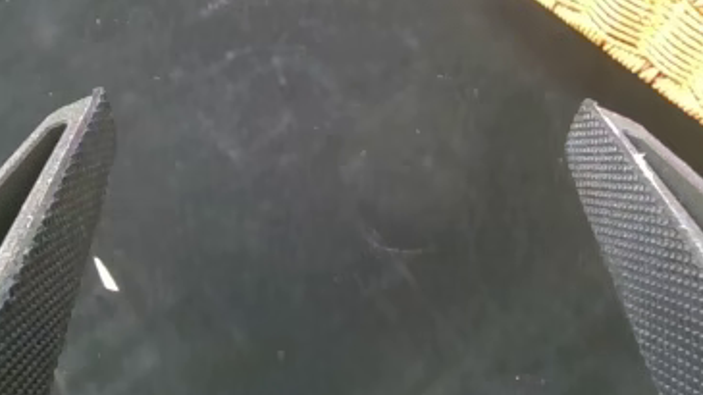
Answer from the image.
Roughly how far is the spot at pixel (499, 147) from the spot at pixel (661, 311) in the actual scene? approx. 203 mm
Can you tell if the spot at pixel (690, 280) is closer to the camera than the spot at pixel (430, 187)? yes
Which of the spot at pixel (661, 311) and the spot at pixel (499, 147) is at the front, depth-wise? the spot at pixel (661, 311)
